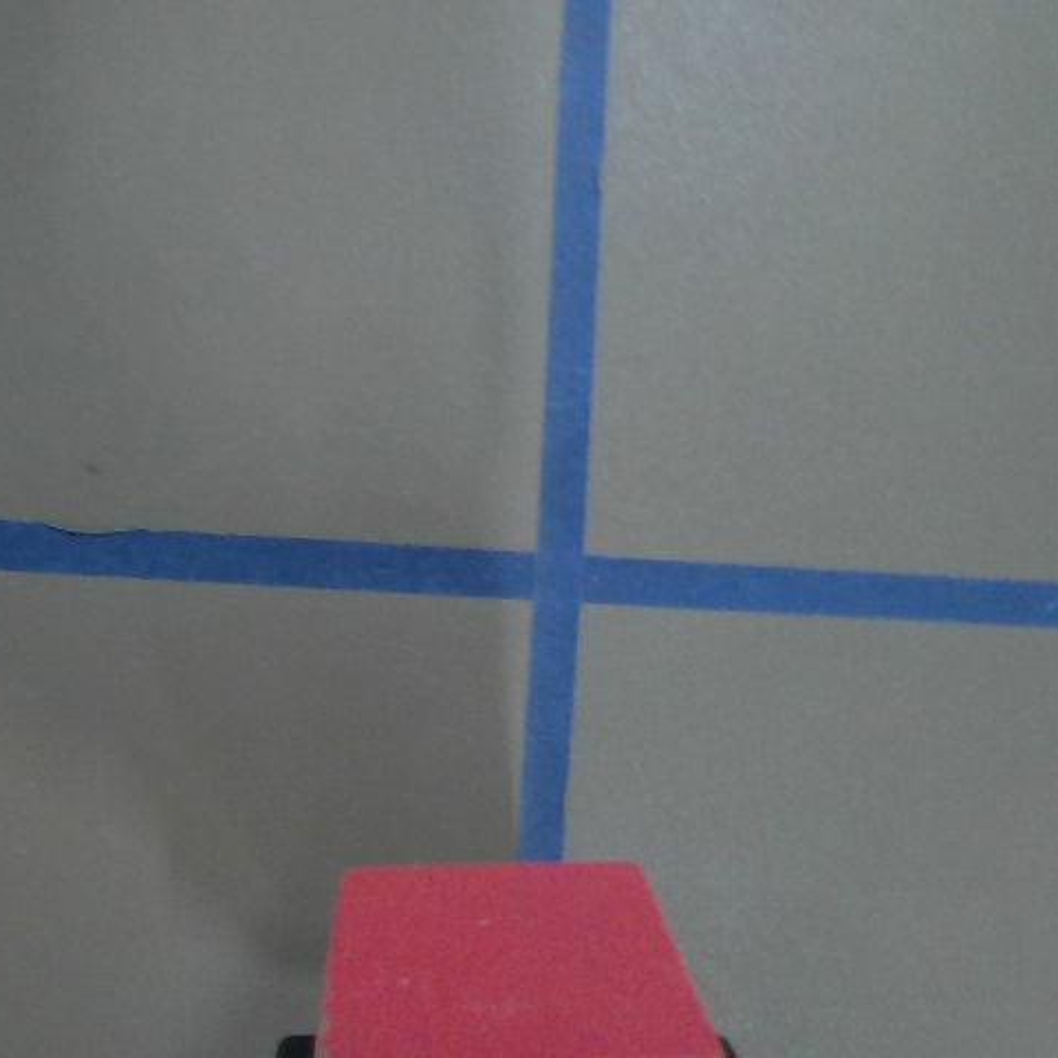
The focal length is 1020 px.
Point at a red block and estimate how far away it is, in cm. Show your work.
Position in the image: (508, 959)
Opposite edges: (329, 961), (682, 961)
Span in the image = 682 - 329 = 353 px
Actual span ≈ 4.9 cm
Distance from the camera = focal length × actual span / span in the image = 1020 × 4.9 / 353 = 14.2 cm
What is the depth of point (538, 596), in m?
0.21
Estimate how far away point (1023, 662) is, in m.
0.22
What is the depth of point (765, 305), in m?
0.22
